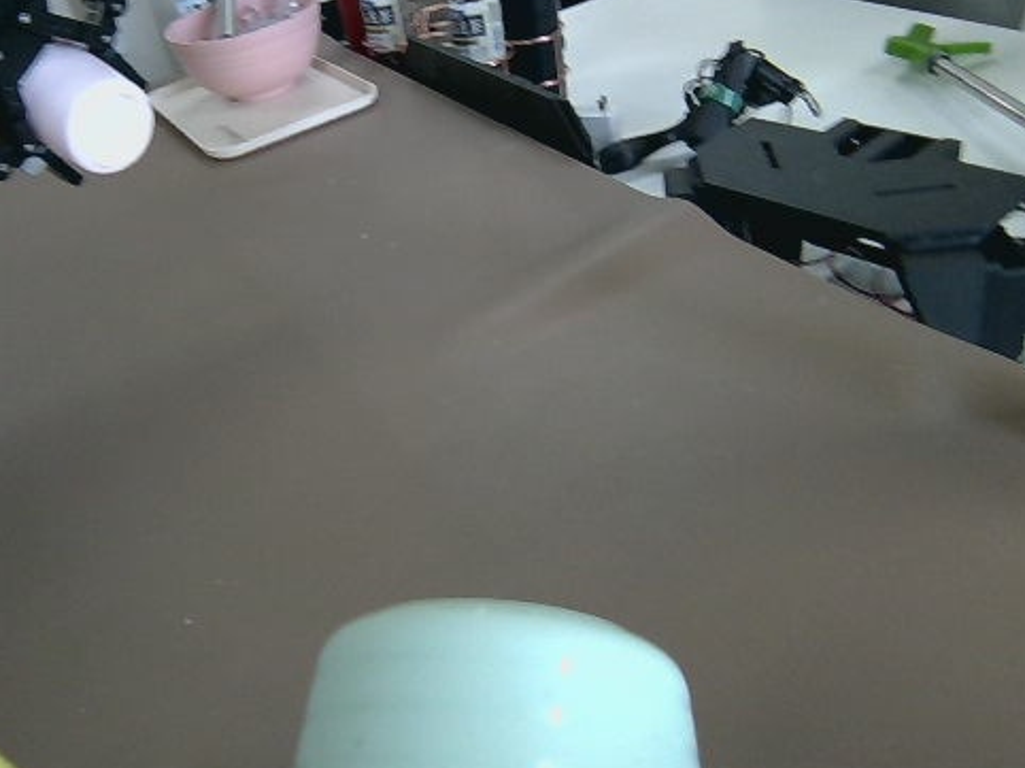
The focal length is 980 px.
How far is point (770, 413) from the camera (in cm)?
57.0
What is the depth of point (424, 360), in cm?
68.4
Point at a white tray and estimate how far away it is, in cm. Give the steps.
Pixel: (224, 126)
Edges: (173, 124), (377, 92)
Size in the image = √((377 − 173)² + (124 − 92)²) = 206 px
Physical size ≈ 24.2 cm
Depth = focal length × physical size / size in the image = 980 × 24.2 / 206 = 115.1 cm
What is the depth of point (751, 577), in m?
0.474
